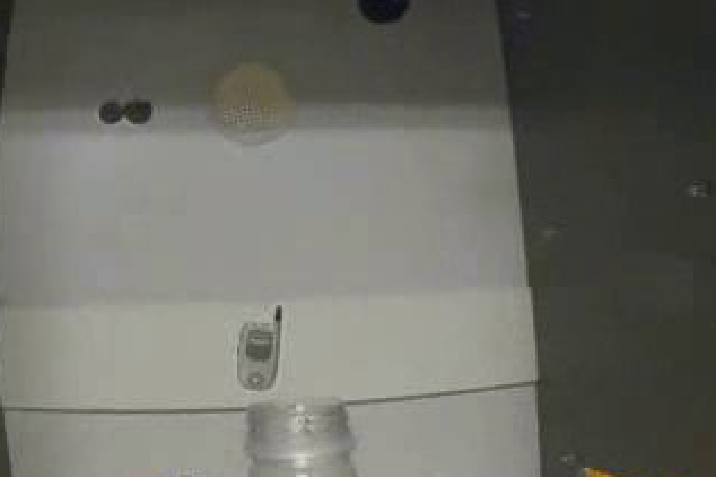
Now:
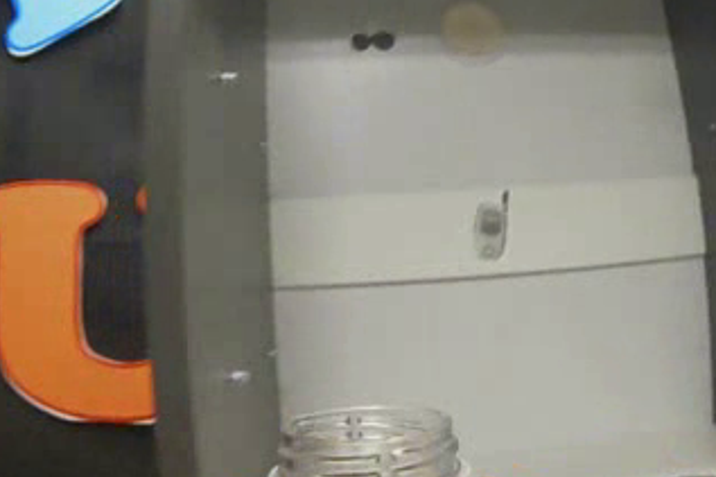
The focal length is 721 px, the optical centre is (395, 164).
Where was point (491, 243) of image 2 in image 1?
[258, 369]
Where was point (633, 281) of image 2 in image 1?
[440, 416]
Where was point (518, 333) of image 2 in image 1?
hidden
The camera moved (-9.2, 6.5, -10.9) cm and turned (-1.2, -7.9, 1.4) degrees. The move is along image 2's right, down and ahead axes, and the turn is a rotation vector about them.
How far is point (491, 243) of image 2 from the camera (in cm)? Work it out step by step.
In image 1: (258, 369)
Lens distortion: too large to triangulate
Depth by eye ≈ 52.6 cm
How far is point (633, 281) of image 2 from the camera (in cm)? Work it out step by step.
In image 1: (440, 416)
Lens distortion: too large to triangulate
Depth by eye ≈ 52.8 cm
